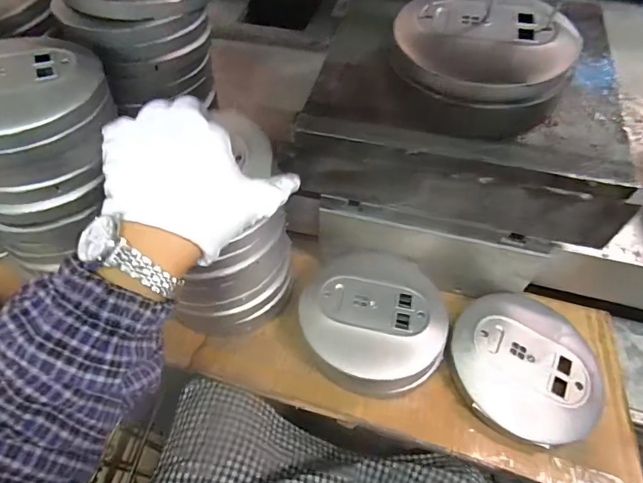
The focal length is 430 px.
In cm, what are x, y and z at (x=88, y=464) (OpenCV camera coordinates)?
(-14.0, 13.3, 25.7)

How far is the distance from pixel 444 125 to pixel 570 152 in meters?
0.092

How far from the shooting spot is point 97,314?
0.731 ft

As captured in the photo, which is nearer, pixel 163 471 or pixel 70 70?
pixel 70 70

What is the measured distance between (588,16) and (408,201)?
255 millimetres

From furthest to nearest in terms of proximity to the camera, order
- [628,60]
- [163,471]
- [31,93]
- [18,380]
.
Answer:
[628,60] > [163,471] > [31,93] > [18,380]

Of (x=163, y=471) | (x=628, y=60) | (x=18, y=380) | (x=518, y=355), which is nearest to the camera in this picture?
(x=18, y=380)

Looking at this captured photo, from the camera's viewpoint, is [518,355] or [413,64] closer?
[413,64]

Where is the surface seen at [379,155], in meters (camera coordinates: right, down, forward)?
(0.046, -0.068, 0.338)

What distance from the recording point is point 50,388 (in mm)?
223

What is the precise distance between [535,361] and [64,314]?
15.22 inches

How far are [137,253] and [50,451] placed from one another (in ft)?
0.381

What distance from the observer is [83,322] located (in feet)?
0.724

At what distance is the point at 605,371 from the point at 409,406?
0.681 feet

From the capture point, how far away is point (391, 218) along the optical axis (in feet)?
1.355

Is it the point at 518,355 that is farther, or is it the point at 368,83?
the point at 518,355

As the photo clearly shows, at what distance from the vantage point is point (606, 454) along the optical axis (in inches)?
15.60

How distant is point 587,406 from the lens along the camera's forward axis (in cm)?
39.3

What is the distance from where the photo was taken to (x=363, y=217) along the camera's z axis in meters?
0.420

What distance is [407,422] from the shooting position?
39.3 cm

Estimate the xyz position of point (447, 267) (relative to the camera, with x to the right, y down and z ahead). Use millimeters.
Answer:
(129, 26, 448)

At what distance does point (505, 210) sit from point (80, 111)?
0.350 m

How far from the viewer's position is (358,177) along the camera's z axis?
0.373 metres
